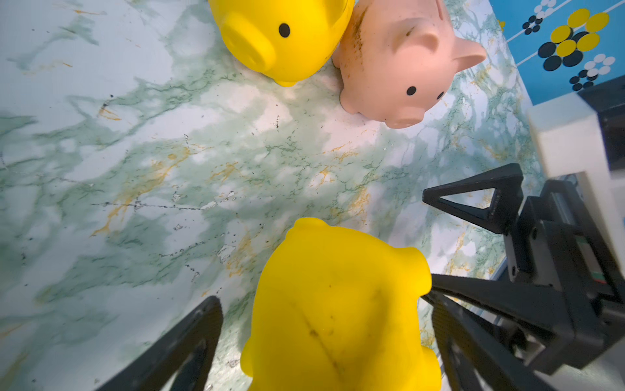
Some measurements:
Operator: How big a vertical shift, in the gripper frame, aims the gripper at the yellow pig at pixel (x=281, y=36)?
Robot: up: 10 centimetres
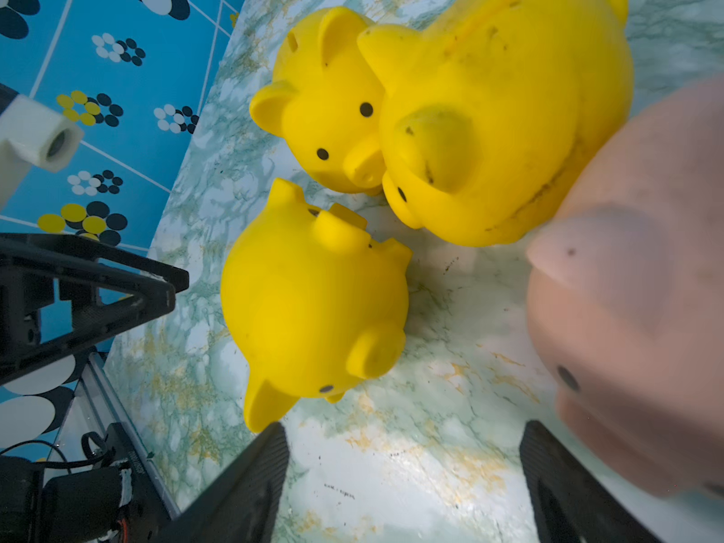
Operator: How big a vertical shift, in the gripper frame, aims the gripper at the pale pink plastic pig-shaped bank at pixel (x=670, y=298)?
Robot: up: 5 centimetres
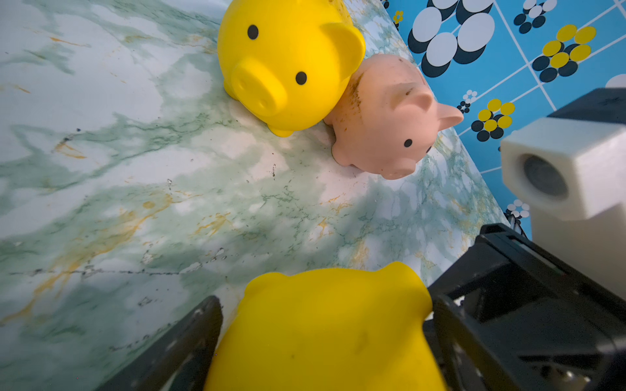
Operator: How big a vertical shift, in the gripper frame, aims the gripper at the scuffed piggy bank at pixel (x=290, y=45)?
Robot: up: 10 centimetres
